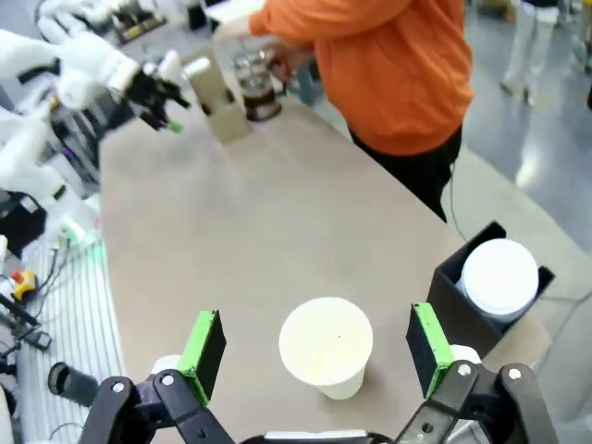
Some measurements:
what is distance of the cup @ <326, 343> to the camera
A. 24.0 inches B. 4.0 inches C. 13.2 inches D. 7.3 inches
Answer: C
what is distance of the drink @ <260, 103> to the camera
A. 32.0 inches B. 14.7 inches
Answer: A
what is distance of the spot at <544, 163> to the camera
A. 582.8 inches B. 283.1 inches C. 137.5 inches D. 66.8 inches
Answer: D
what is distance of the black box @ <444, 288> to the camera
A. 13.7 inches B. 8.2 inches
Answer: A
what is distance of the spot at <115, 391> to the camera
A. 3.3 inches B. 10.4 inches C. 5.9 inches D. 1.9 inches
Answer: A
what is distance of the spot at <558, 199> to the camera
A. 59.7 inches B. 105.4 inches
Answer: A
